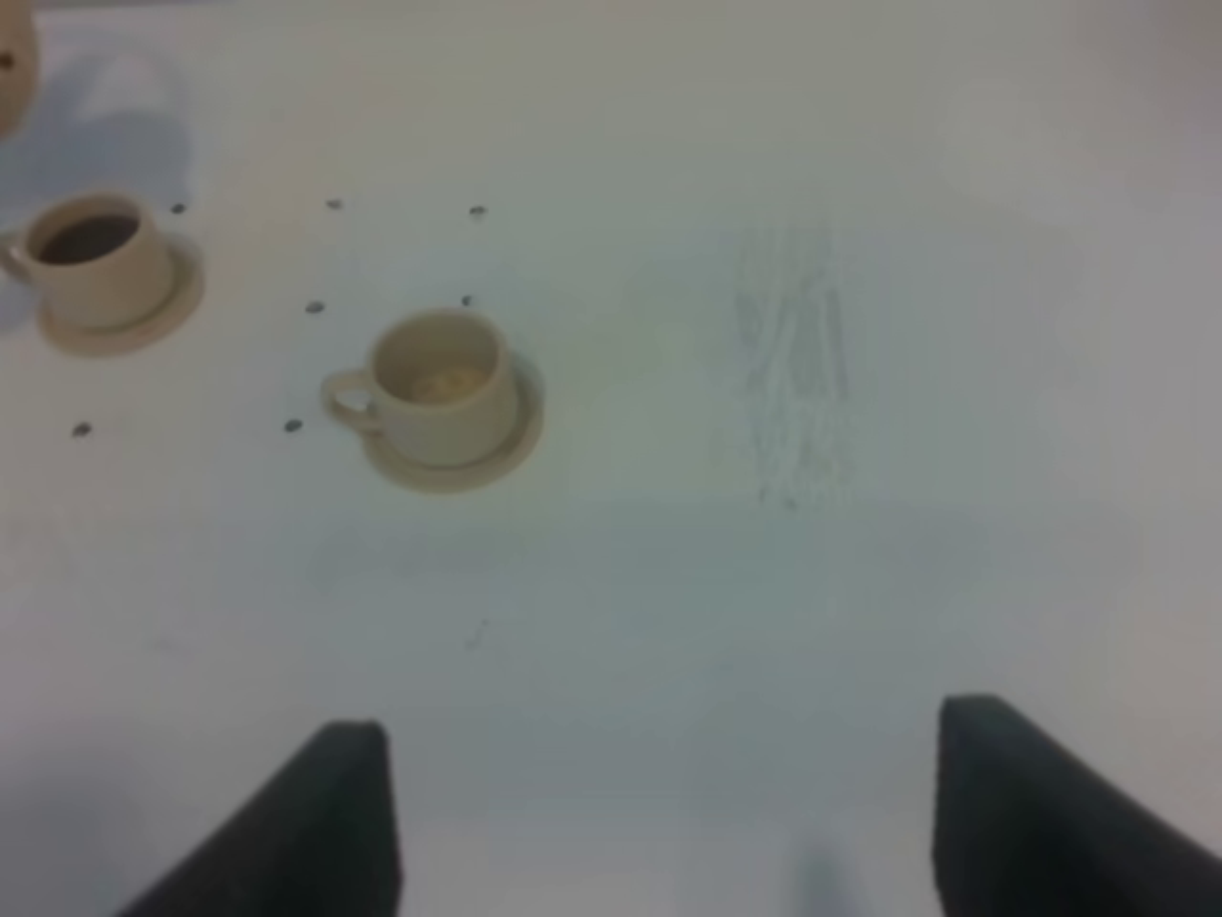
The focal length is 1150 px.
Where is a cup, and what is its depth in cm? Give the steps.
Location: (96, 253)
Opposite edges: (55, 205), (125, 326)
Size in pixels = √((125 - 55)² + (326 - 205)²) = 140 px
Physical size ≈ 6.3 cm
Distance = focal length × physical size / size in pixels = 1150 × 6.3 / 140 = 51.8 cm
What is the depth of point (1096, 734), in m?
0.369
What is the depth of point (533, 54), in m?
0.658
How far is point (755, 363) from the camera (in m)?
0.487
